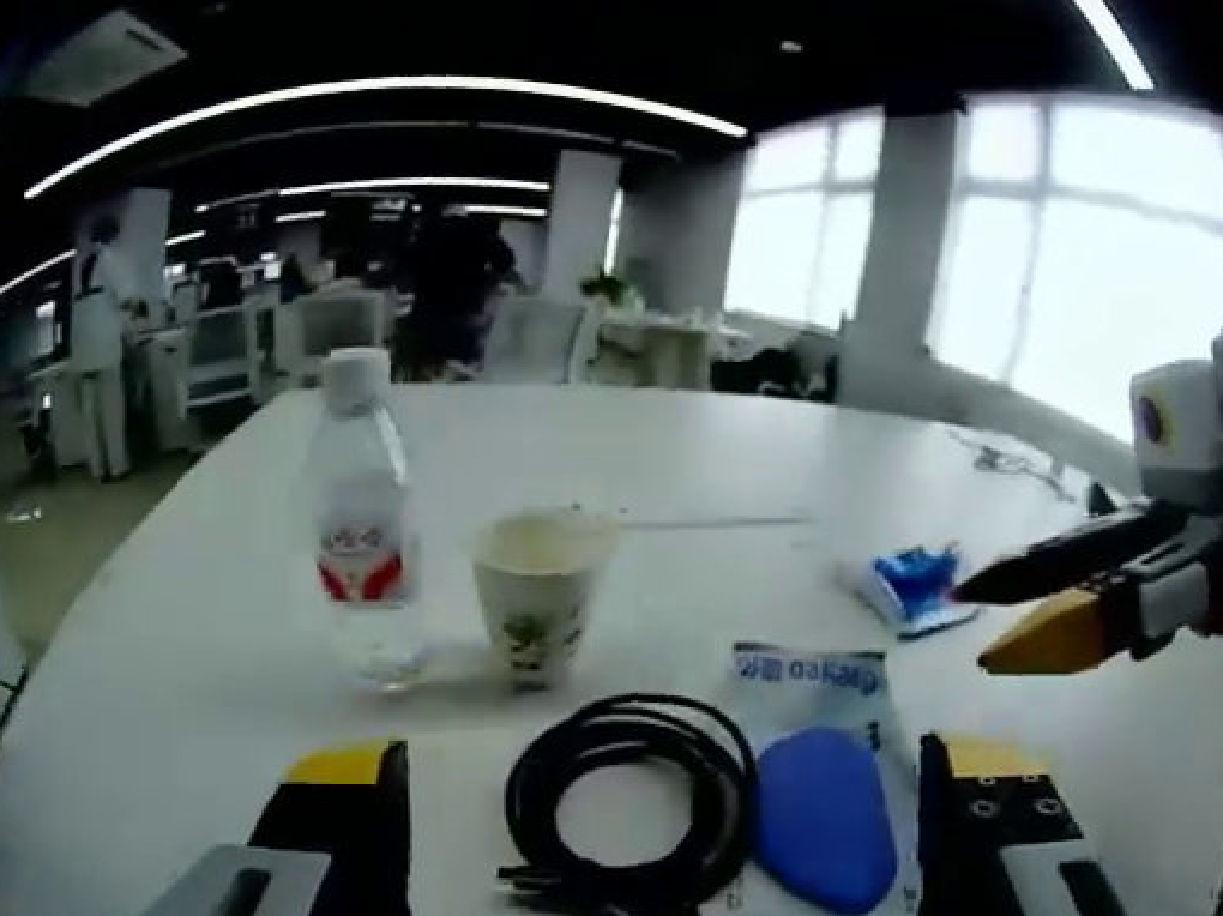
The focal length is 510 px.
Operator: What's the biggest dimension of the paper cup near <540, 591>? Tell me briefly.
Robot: 8.8 centimeters, roughly.
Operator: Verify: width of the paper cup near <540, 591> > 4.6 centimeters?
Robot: yes
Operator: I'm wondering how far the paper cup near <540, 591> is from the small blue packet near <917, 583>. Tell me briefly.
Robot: About 32.7 centimeters, straight-line.
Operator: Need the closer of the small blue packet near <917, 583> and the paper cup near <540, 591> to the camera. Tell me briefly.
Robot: Should be the paper cup.
